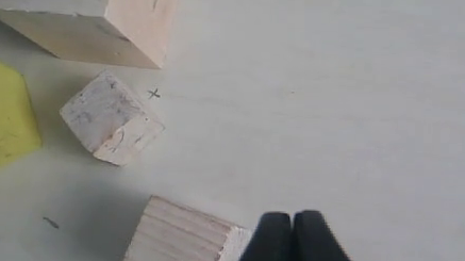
Which way, left or right, should the smallest cube at (x=111, y=120) be dragged across the image to reach the small block at (x=184, y=250)?
right

Up or down in the image: which way must the smallest cube at (x=111, y=120) move to reach the small block at (x=184, y=250)?
down

Assess: is the smallest cube at (x=111, y=120) too wide for a finger spread of 4 inches? (Y/N)
N

